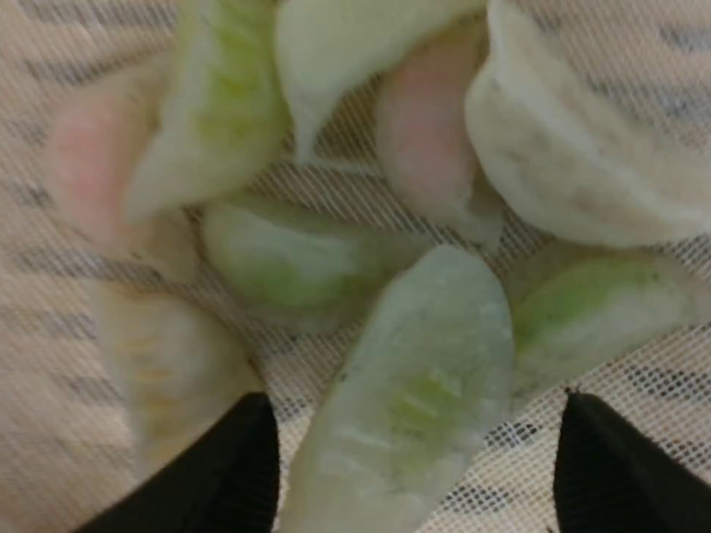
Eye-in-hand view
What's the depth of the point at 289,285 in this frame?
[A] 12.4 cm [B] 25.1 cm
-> A
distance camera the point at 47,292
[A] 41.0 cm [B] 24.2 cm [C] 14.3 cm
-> C
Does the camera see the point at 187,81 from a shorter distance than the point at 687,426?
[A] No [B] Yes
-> B
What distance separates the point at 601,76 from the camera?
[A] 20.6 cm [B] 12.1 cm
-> B
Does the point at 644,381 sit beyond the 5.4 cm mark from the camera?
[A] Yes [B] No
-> A
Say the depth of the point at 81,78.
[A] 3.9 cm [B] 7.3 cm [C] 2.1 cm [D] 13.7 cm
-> D
